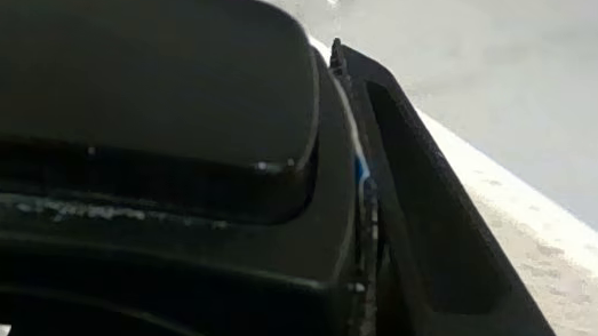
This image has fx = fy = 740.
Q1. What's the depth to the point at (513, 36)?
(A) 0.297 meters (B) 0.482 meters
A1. A

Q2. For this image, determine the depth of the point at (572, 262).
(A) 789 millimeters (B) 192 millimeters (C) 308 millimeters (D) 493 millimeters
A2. C

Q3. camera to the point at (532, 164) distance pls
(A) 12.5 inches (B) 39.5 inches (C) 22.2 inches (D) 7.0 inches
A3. A

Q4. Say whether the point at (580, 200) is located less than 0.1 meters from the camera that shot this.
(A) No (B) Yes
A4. A

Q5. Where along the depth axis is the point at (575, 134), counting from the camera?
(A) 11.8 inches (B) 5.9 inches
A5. A

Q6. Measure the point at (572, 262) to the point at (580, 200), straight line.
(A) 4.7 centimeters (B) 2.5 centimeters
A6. B

